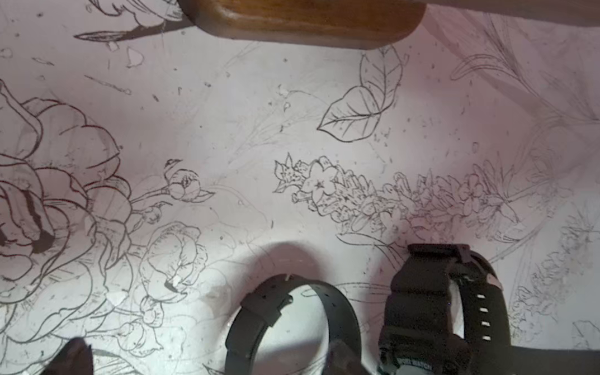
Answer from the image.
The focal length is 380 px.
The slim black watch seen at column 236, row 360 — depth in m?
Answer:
Approx. 0.156 meters.
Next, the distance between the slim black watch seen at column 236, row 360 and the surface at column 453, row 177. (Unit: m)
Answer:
Approx. 0.162 meters.
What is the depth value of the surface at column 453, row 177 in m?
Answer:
Approx. 0.249 meters.
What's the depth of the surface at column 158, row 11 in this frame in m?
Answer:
Approx. 0.145 meters.
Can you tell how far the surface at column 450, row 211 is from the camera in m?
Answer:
Approx. 0.249 meters.
